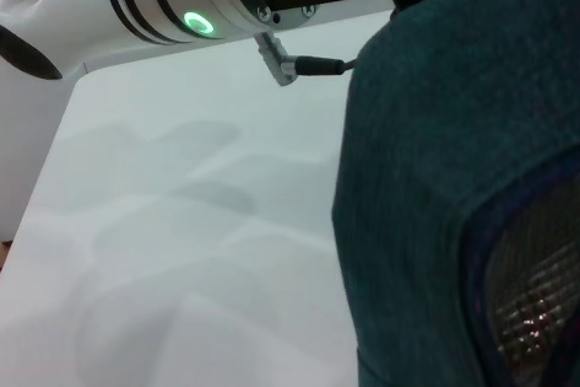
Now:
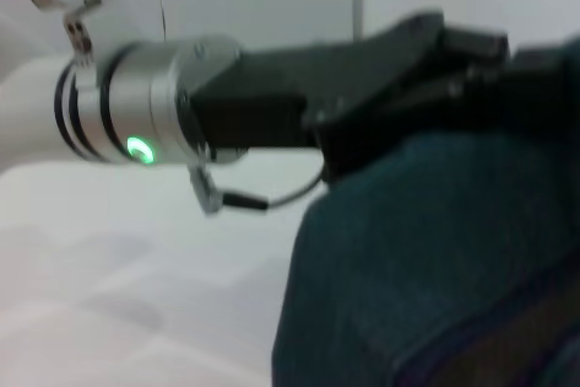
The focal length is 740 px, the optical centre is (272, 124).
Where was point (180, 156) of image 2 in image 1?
[242, 24]
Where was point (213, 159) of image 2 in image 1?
[277, 22]
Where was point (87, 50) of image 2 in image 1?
out of view
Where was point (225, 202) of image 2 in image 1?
[298, 70]
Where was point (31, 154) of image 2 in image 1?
[94, 44]
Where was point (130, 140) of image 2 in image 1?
[187, 14]
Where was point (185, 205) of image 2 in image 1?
[269, 91]
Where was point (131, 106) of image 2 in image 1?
out of view
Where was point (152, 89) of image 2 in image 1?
out of view
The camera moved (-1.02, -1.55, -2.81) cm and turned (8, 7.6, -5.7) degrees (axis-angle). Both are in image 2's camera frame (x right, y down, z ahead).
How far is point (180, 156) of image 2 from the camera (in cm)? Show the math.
In image 1: (242, 24)
Lens distortion: small
With the camera's turn undone = (242, 24) rotated by (-8, -7.6, 5.7) degrees = (148, 120)
Shift in y = 120 - 156 = -36 px
Pixels from centre = 120 - 124 = -4 px
Depth = (focal length * move down - pixels from centre * move ahead) / shift = (740 * (-1.55) - (-4) * (-2.81)) / (-36) = (-1147 - 11.24) / (-36) = -1158.24 / (-36) = 32.2 cm
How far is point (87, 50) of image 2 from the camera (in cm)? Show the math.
In image 1: out of view, so can't triangulate
Depth by eye ~ 34.5 cm
